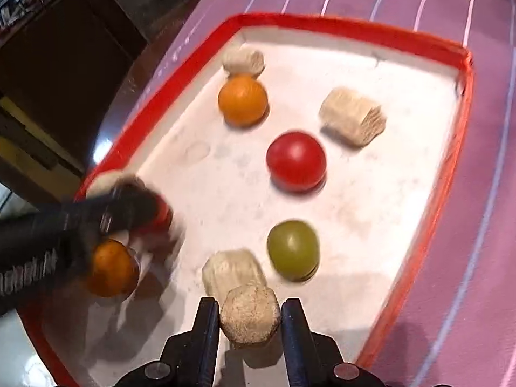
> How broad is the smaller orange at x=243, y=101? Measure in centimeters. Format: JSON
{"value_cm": 3.2}
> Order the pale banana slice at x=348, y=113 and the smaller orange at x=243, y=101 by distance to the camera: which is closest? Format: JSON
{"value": "pale banana slice"}
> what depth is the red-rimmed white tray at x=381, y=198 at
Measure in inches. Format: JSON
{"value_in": 6.5}
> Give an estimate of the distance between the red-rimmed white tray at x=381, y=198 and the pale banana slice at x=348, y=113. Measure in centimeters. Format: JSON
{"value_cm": 4.9}
